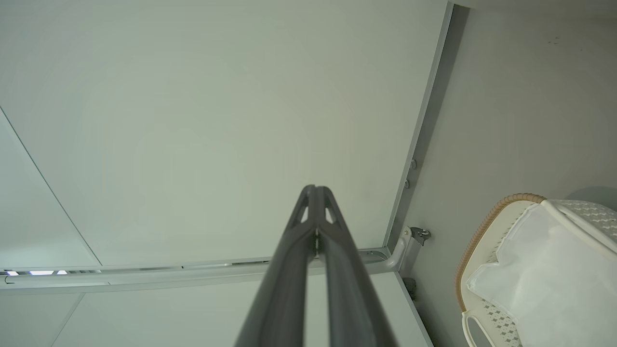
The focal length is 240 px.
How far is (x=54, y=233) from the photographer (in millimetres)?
788

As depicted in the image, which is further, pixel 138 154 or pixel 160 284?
pixel 160 284

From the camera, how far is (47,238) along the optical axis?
0.795 meters

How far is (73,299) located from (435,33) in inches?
54.93

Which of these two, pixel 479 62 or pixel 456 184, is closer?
pixel 479 62

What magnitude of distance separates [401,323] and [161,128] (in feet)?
3.065

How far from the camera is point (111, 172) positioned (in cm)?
70.8

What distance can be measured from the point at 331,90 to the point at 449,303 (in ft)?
2.421

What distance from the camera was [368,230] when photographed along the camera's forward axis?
95.9 centimetres

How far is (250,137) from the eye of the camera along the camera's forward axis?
705mm

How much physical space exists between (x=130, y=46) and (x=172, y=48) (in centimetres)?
9.7

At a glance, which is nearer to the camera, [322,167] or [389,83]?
[389,83]

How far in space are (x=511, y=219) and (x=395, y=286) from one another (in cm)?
56.1

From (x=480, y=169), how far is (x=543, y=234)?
0.232 meters

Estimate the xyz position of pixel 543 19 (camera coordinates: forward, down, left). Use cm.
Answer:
(41.6, -28.9, -44.2)

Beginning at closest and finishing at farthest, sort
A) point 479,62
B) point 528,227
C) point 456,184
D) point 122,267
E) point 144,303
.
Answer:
point 528,227, point 479,62, point 456,184, point 144,303, point 122,267

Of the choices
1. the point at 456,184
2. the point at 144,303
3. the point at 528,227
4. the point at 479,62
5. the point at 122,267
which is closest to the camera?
the point at 528,227

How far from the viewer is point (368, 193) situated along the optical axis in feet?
2.805

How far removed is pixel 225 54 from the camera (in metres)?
0.587

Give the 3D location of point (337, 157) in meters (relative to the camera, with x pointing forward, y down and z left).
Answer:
(0.768, -0.048, -0.096)

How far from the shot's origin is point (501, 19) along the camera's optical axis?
1.639 feet

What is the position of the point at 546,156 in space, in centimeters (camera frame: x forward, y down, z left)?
(42.8, -2.9, -44.9)

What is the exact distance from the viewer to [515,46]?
18.70 inches
